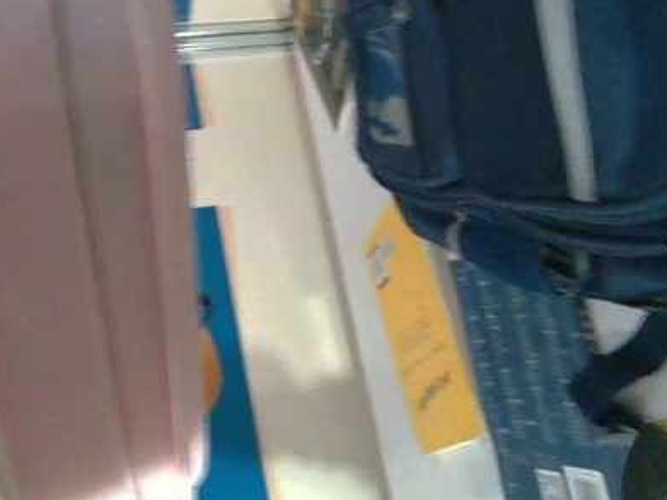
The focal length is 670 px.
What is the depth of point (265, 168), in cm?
89.5
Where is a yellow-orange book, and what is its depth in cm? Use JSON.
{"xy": [422, 330], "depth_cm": 57.0}
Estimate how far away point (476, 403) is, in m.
0.49
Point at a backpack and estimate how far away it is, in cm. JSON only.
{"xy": [601, 38], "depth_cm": 21.8}
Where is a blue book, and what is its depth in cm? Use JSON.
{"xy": [550, 439], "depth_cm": 41.7}
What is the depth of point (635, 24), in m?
0.21
